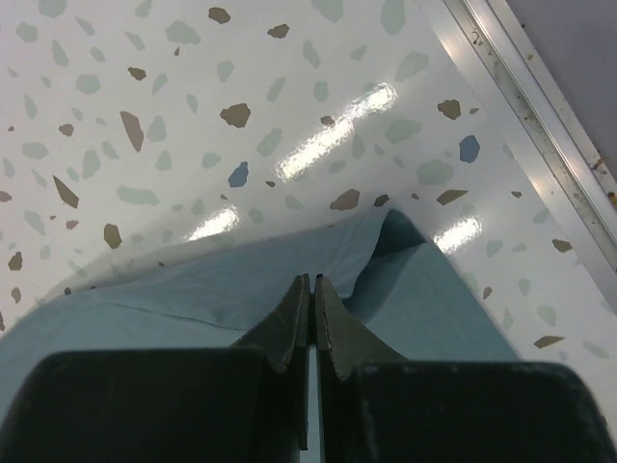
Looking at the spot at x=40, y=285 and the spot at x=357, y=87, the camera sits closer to the spot at x=357, y=87.
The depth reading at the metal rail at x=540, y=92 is 0.230 metres.
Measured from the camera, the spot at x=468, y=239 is 0.241 metres away.
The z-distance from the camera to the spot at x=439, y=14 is 0.214 metres.
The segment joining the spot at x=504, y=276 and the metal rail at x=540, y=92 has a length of 0.116 metres.
